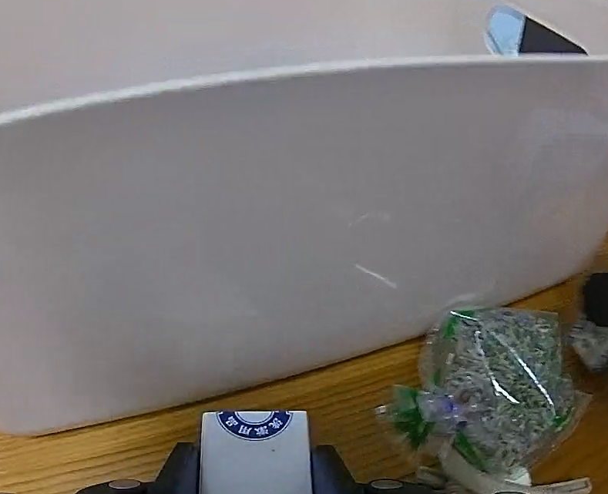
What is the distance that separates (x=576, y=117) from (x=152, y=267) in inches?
4.82

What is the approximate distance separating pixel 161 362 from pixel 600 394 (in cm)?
16.8

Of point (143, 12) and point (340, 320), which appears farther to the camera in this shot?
point (143, 12)

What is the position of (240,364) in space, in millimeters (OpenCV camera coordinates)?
(-19, 36, 173)

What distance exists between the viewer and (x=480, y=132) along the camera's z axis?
137mm

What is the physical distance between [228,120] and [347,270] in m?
0.064

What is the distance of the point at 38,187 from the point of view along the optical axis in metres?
0.101

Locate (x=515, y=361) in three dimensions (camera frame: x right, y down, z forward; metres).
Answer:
(0.069, 0.036, 0.176)

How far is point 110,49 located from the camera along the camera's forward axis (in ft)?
0.920

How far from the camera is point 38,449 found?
0.169 metres

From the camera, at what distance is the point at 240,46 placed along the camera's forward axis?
0.312 meters

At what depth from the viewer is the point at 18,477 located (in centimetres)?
16.0

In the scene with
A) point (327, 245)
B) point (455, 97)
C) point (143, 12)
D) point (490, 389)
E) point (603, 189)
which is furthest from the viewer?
point (143, 12)

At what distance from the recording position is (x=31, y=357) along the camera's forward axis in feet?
0.444

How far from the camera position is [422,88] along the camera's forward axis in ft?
0.390

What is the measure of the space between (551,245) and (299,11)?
0.197 meters

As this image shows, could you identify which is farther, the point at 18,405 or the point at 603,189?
the point at 603,189

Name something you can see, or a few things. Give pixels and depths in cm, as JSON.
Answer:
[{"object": "blue round emblem", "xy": [255, 418], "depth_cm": 13.8}]
